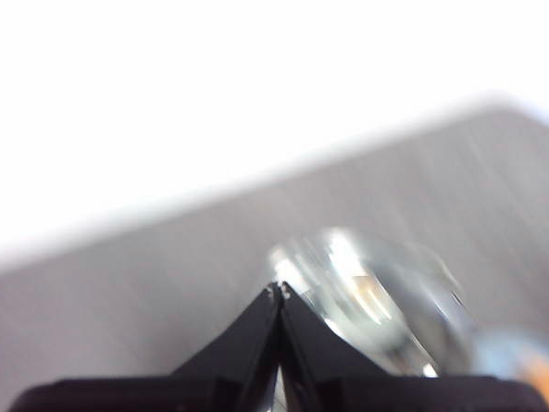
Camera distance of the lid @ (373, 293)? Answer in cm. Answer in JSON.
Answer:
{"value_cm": 41.0}
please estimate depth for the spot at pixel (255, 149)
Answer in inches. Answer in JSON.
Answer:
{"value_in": 35.2}
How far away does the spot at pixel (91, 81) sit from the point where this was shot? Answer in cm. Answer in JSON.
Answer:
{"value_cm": 68.8}
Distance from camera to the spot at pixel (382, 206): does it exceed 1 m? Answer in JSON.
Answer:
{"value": false}
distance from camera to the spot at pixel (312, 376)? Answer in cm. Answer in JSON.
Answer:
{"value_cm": 7.9}
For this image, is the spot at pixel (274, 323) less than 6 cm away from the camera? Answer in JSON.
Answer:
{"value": false}
